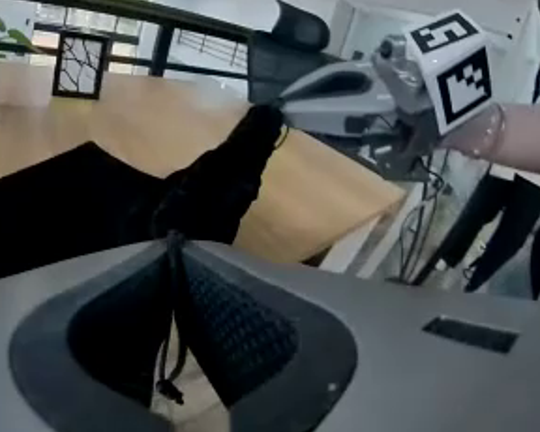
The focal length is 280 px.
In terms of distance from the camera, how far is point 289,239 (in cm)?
40.4

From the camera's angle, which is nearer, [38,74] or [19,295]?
[19,295]

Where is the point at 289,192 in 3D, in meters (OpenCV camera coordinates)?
(0.034, -0.039, 0.514)

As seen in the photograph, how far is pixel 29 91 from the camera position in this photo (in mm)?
410

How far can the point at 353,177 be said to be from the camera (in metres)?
0.684

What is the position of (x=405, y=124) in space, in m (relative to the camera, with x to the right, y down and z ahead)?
(0.124, -0.072, 0.252)

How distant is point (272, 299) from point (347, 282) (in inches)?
0.88

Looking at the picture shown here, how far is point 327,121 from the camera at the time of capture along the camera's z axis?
0.833 ft

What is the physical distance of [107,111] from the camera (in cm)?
48.9

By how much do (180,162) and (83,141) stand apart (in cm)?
16.6

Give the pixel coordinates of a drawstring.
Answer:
(173, 337)

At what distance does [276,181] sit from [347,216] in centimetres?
13.5

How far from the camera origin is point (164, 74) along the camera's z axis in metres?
0.959

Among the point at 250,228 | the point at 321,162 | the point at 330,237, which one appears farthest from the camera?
the point at 321,162

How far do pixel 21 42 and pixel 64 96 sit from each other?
0.592 feet

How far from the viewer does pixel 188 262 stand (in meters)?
0.106

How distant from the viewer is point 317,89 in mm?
278

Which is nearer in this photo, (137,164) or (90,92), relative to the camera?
(137,164)
